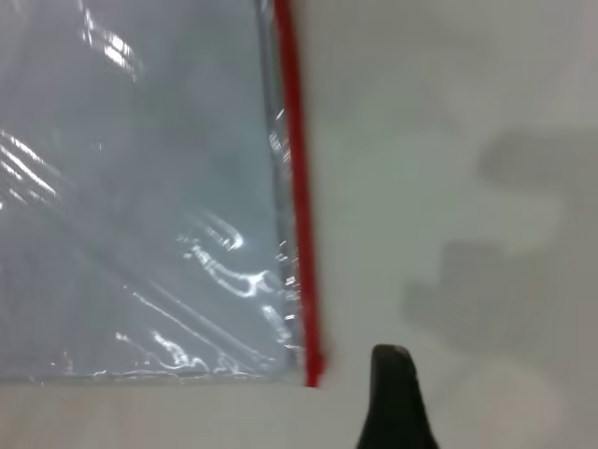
What is the depth value of point 213,286? Round it. Spell it out.
Answer: thirty-four centimetres
What is the depth value of point 30,414? Round it. Spell it out.
Answer: thirty-seven centimetres
What is the depth value of point 290,224? Round it. Spell it out.
Answer: thirty-two centimetres
What is the depth value of point 324,76? Round it. Spell it out.
Answer: thirty-one centimetres
What is the depth value of point 545,366? Round it. Spell it out.
Answer: thirty centimetres
What is the depth value of point 292,208? Round it. Spell it out.
Answer: thirty-two centimetres
For this image, determine the depth of point 595,142. Round it. Spell it out.
Answer: twenty-eight centimetres
how far is point 30,414 from point 324,76 in real life
Round it. Spell it out.
Answer: twenty-nine centimetres
